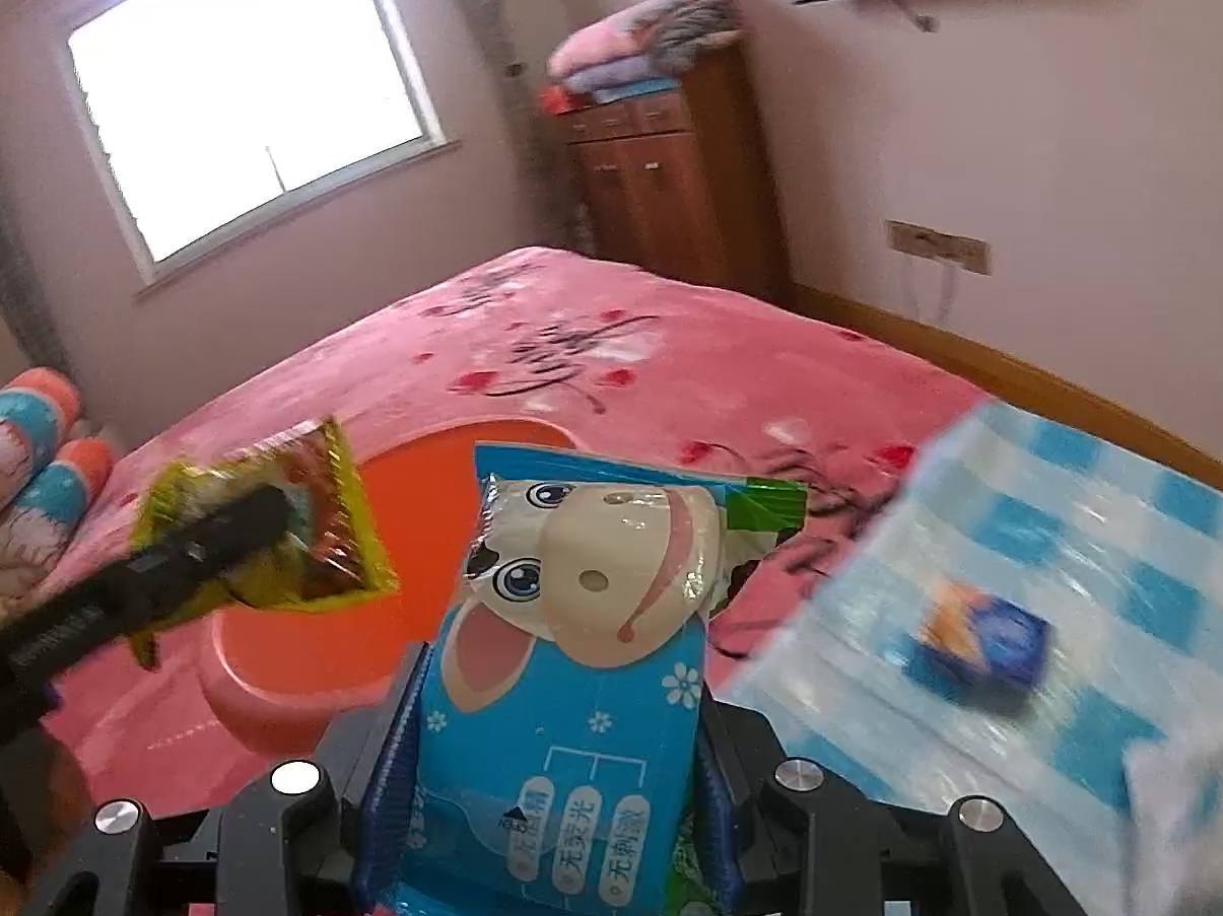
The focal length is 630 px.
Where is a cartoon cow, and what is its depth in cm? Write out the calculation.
Pixel: (589, 568)
Edge pixels: (466, 596), (711, 602)
Span in pixels = sqrt((711 - 466)^2 + (602 - 596)^2) = 245 px
True span ≈ 4.1 cm
Depth = focal length * true span / span in pixels = 630 * 4.1 / 245 = 10.5 cm
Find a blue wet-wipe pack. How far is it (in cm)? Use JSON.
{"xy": [549, 843], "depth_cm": 8.4}
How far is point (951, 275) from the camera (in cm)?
137.2
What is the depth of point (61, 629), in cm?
10.8
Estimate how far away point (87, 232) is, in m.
1.858
